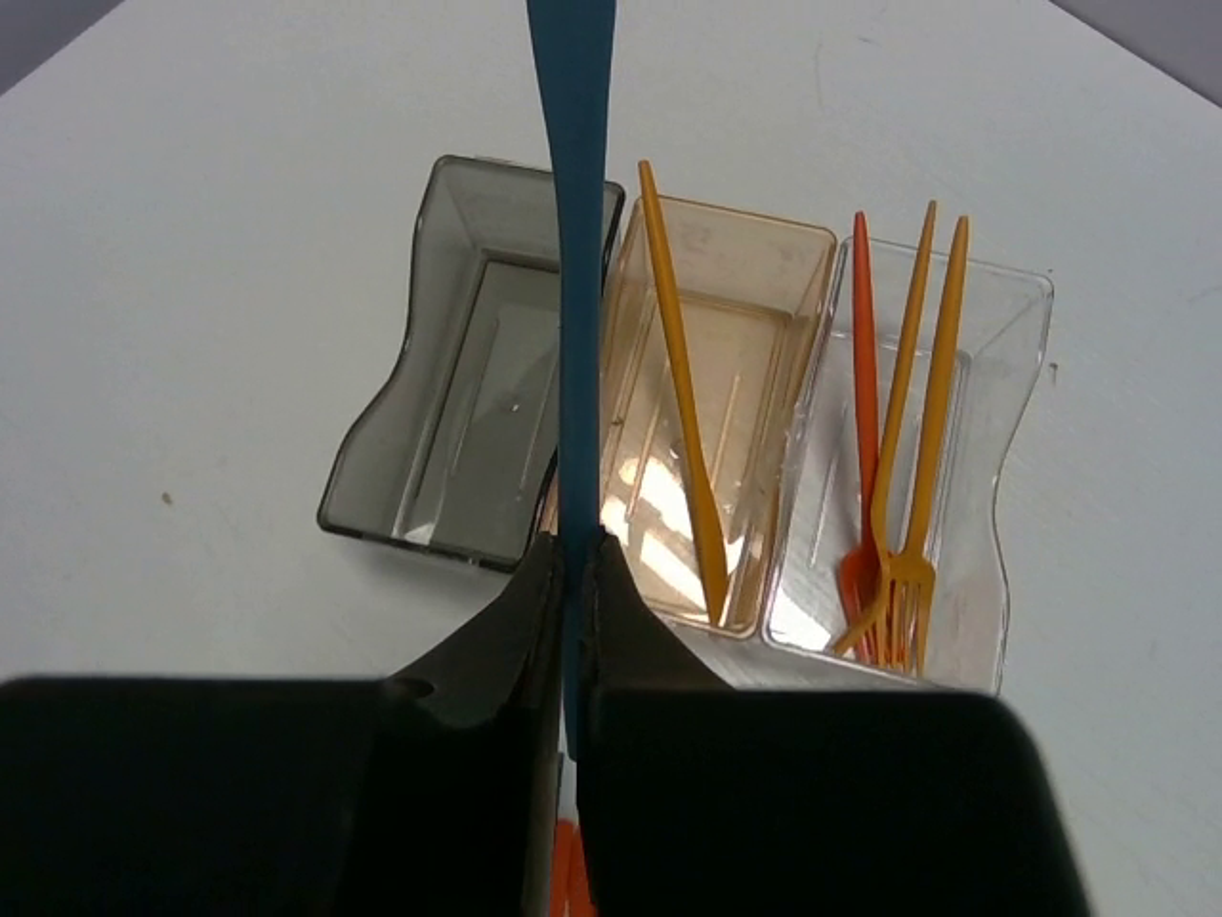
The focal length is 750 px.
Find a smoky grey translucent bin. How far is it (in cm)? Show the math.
Location: (382, 459)
Edges: (415, 549), (528, 168)
Apparent size = sqrt((528 - 415)^2 + (549 - 168)^2) = 397 px
Actual size: about 16.8 cm
Distance = focal length * actual size / apparent size = 750 * 16.8 / 397 = 31.7 cm
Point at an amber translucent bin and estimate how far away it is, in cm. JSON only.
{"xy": [757, 237], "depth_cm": 30.4}
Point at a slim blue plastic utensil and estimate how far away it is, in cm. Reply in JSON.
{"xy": [569, 230], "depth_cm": 12.2}
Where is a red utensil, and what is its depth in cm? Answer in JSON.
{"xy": [860, 383], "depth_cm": 29.2}
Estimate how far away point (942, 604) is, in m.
0.30
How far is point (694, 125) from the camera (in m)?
0.38
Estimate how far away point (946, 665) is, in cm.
29.1
